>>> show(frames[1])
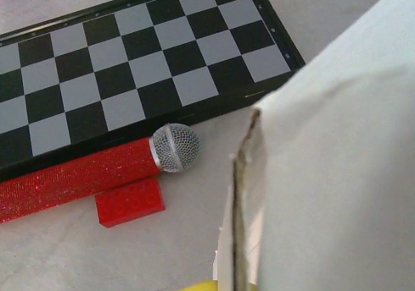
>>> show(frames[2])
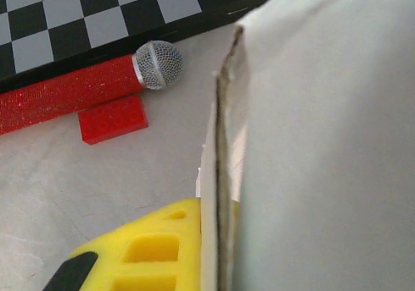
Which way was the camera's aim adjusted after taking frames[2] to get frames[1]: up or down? Up.
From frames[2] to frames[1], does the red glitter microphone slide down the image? Yes.
